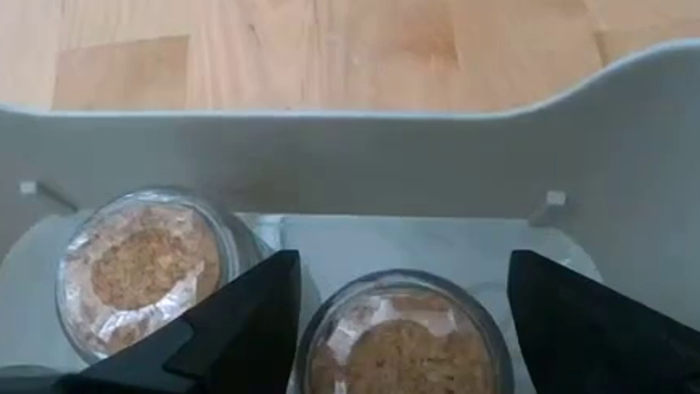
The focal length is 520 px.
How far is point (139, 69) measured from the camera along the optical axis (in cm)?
18.3

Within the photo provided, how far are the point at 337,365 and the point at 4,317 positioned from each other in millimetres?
113

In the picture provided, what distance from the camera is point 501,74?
17.1cm

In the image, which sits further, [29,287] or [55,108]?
[55,108]

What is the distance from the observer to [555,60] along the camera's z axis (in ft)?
0.562

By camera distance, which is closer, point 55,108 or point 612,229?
point 612,229

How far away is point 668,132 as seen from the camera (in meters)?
0.096

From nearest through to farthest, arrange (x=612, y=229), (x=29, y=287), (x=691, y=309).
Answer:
(x=691, y=309) → (x=612, y=229) → (x=29, y=287)

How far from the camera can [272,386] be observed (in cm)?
8.4

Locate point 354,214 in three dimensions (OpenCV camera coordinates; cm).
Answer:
(0.1, 0.5, 14.6)

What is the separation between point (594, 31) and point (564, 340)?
0.130 m

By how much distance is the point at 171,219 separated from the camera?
0.329ft

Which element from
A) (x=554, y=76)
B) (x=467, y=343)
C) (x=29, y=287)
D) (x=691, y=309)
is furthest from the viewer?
(x=554, y=76)

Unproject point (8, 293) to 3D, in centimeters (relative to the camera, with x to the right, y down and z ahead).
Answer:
(-9.7, 2.8, 14.9)

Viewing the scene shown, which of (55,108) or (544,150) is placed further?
(55,108)

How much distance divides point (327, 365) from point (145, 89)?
0.132 m

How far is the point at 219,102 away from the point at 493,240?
9.9 cm

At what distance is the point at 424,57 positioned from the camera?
17.6cm

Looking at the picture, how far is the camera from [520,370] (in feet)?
0.451

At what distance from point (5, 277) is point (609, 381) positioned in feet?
0.510

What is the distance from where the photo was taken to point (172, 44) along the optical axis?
0.185m

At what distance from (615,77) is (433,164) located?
0.042 m

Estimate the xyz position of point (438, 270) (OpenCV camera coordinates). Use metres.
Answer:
(0.024, 0.020, 0.143)
